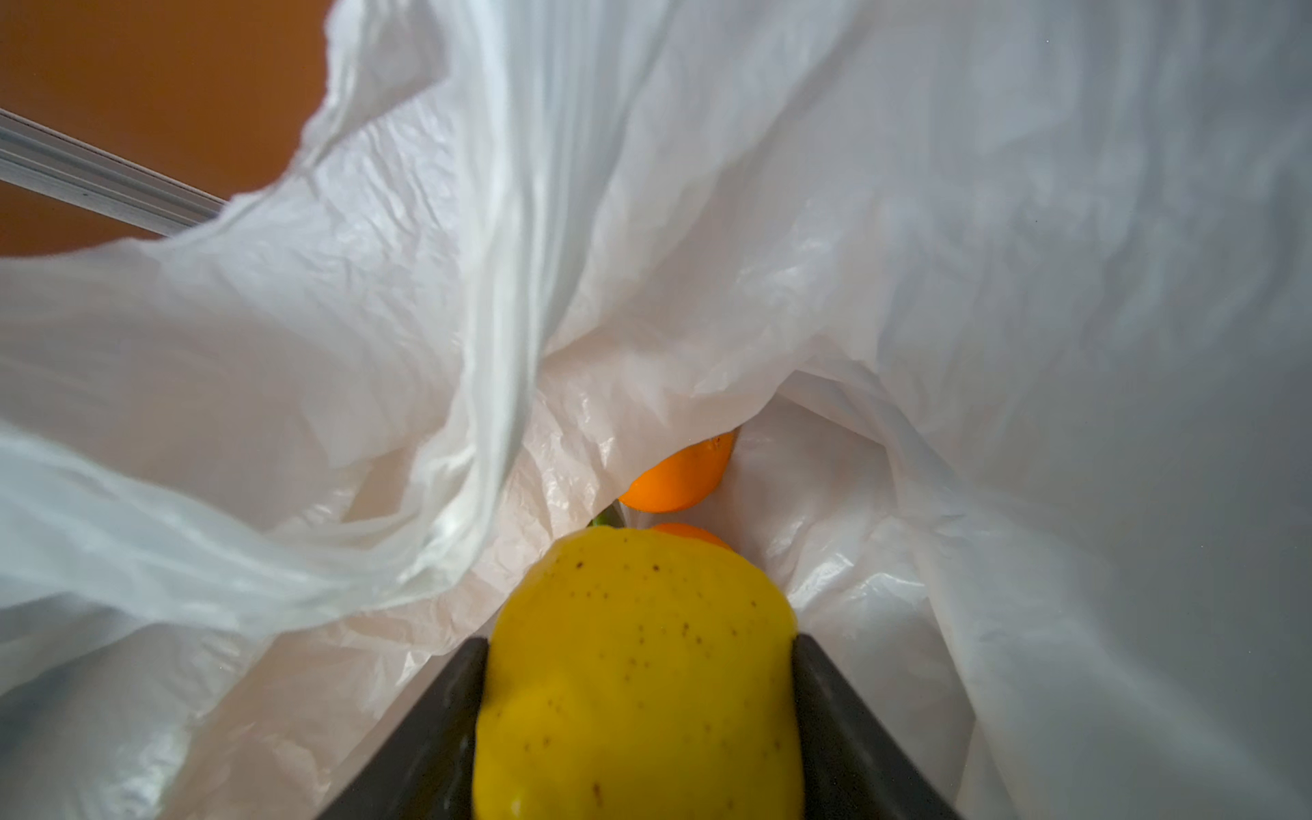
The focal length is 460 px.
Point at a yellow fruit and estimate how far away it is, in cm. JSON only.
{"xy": [635, 719], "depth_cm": 7.2}
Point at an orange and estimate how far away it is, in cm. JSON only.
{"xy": [685, 476], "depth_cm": 19.6}
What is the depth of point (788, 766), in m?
0.077
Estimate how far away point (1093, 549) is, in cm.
14.9
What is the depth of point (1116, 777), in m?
0.137
